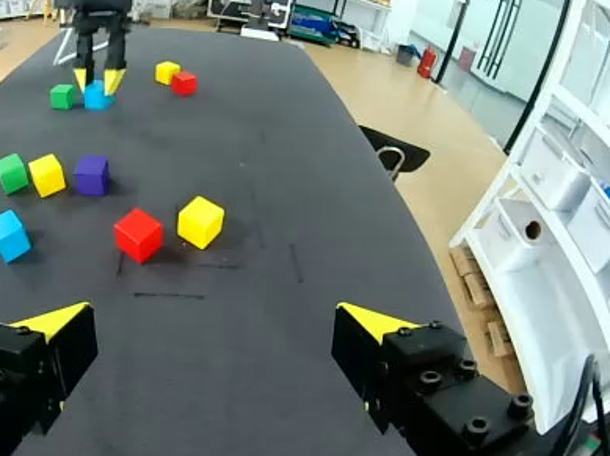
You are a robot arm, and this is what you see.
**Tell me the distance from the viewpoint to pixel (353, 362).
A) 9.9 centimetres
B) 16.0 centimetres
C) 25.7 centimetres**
A) 9.9 centimetres

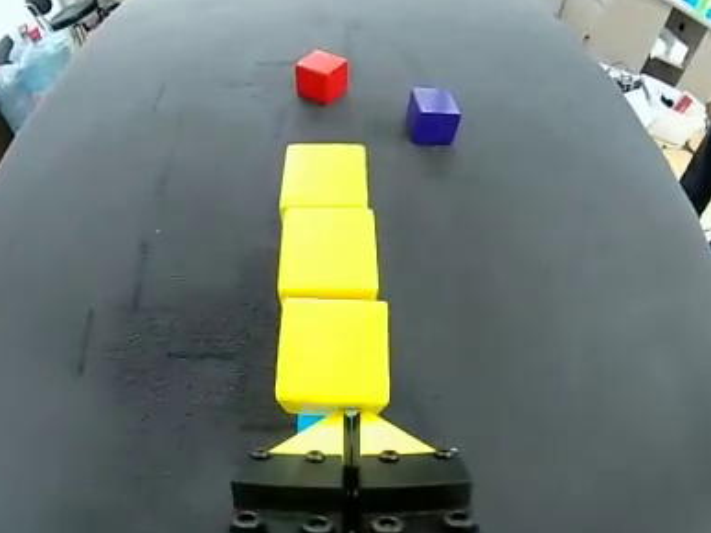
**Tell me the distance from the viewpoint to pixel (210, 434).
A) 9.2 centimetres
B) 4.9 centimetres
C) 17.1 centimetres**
C) 17.1 centimetres

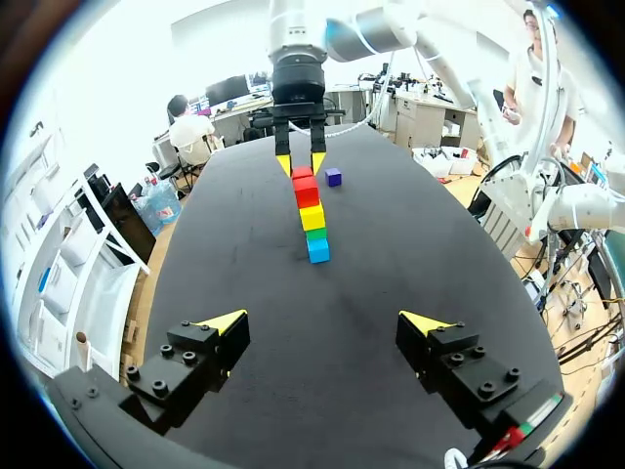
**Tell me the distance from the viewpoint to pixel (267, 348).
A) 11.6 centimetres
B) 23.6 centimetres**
B) 23.6 centimetres

